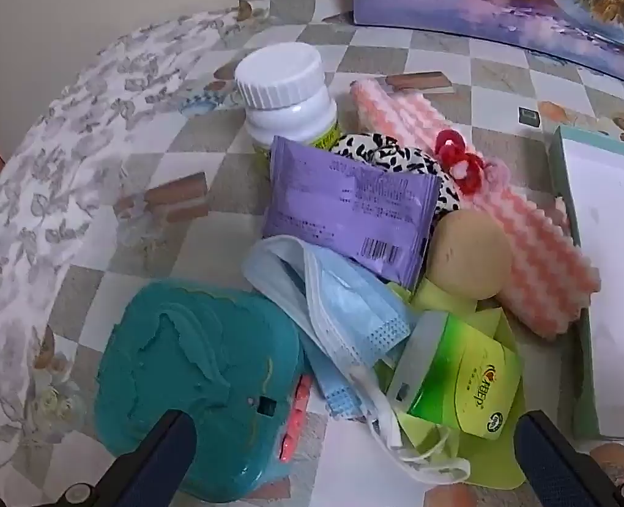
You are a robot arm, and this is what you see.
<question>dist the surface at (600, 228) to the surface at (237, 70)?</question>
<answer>About 26.9 cm.</answer>
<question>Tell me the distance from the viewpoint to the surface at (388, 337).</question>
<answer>About 16.2 cm.</answer>
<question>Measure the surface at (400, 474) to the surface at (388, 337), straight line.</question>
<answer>About 8.1 cm.</answer>
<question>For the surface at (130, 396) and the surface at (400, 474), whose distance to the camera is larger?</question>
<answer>The surface at (400, 474).</answer>
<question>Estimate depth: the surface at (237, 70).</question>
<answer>About 20.0 cm.</answer>
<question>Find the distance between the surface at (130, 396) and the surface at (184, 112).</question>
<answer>About 31.6 cm.</answer>
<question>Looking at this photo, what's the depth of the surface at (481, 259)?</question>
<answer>About 18.7 cm.</answer>
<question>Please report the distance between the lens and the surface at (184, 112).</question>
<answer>About 36.0 cm.</answer>
